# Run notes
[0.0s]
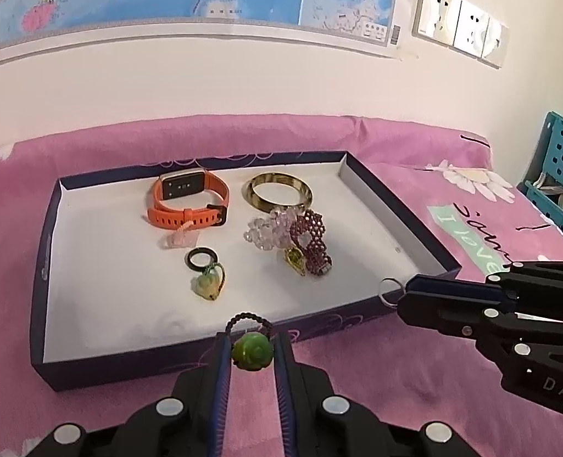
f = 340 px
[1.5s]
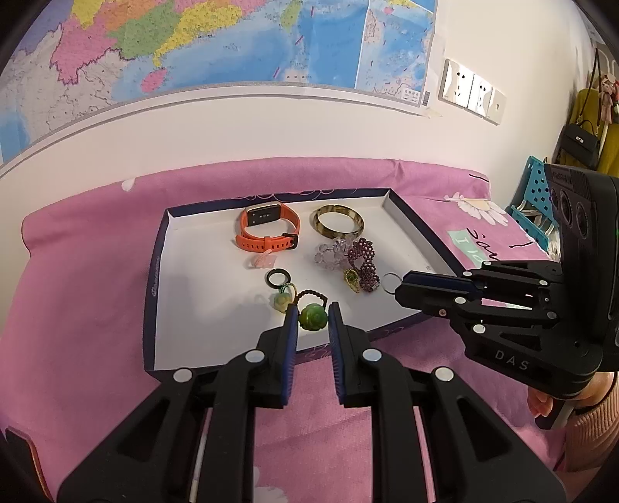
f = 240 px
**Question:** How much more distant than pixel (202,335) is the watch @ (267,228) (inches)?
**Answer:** roughly 4.0 inches

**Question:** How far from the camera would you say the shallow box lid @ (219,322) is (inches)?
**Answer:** roughly 7.0 inches

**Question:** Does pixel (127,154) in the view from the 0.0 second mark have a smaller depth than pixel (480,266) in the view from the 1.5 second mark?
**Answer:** no

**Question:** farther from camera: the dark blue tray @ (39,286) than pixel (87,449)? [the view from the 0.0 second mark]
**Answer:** yes

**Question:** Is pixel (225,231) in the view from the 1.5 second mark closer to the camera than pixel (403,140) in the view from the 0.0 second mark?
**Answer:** yes

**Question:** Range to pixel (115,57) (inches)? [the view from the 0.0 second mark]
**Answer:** roughly 11.1 inches

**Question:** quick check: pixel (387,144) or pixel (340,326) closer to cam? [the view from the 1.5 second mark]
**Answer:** pixel (340,326)

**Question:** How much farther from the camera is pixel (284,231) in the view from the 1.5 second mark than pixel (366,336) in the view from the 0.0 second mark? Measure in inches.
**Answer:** 2.1 inches

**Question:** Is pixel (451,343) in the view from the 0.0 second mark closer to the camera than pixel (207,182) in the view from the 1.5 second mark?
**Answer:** yes

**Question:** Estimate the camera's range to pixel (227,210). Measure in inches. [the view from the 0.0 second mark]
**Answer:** roughly 10.7 inches

